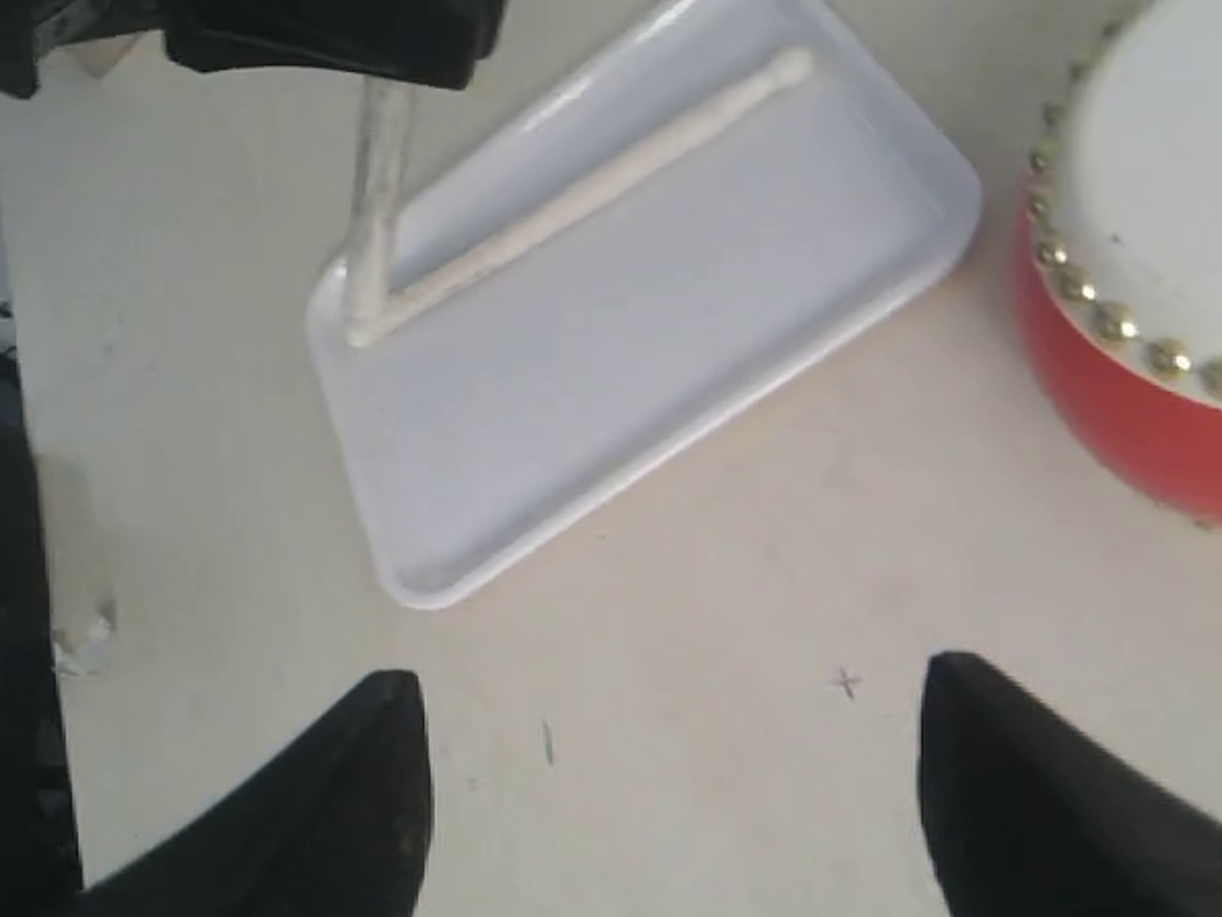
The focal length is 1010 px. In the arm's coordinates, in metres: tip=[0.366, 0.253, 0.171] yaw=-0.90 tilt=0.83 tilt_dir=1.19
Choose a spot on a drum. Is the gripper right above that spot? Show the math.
Drum: at (1165, 266)
Where the gripper would land: (978, 785)
Offset right in the image ≈ 0.062 m
Offset up in the image ≈ 0.095 m
Image right, in the arm's axes = (cos(yaw), sin(yaw)) = (cos(-0.90), sin(-0.90)) = (0.622, -0.783)
Image up, in the arm's axes = (-sin(yaw), cos(yaw)) = (0.783, 0.622)
Move = offset right * image right + offset up * image up = 0.062 * (0.622, -0.783) + 0.095 * (0.783, 0.622) = (0.113, 0.011) m
Goal = tip + move = (0.366, 0.253) + (0.113, 0.011) = (0.479, 0.264) m
Length of the move = sqrt(0.113^2 + 0.011^2) = 0.114 m
Lined up (within 0.02 m)? 0.114 >= 0.02, so no
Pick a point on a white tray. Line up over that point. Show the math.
White tray: at (510, 411)
Where the gripper would land: (978, 785)
Offset right in the image ≈ -0.169 m
Offset up in the image ≈ 0.141 m
Image right, in the arm's axes = (cos(yaw), sin(yaw)) = (cos(-0.90), sin(-0.90)) = (0.622, -0.783)
Image up, in the arm's axes = (-sin(yaw), cos(yaw)) = (0.783, 0.622)
Move = offset right * image right + offset up * image up = -0.169 * (0.622, -0.783) + 0.141 * (0.783, 0.622) = (0.005, 0.220) m
Goal = tip + move = (0.366, 0.253) + (0.005, 0.220) = (0.371, 0.473) m
Length of the move = sqrt(0.005^2 + 0.220^2) = 0.220 m
Lined up before the move (within 0.02 m)? 0.220 >= 0.02, so no
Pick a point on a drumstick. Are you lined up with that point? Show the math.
Drumstick: at (790, 66)
Where the gripper would land: (978, 785)
Offset right in the image ≈ -0.048 m
Offset up in the image ≈ 0.261 m
Image right, in the arm's axes = (cos(yaw), sin(yaw)) = (cos(-0.90), sin(-0.90)) = (0.622, -0.783)
Image up, in the arm's axes = (-sin(yaw), cos(yaw)) = (0.783, 0.622)
Move = offset right * image right + offset up * image up = -0.048 * (0.622, -0.783) + 0.261 * (0.783, 0.622) = (0.175, 0.200) m
Goal = tip + move = (0.366, 0.253) + (0.175, 0.200) = (0.541, 0.453) m
Length of the move = sqrt(0.175^2 + 0.200^2) = 0.266 m
Lined up (within 0.02 m)? 0.266 >= 0.02, so no
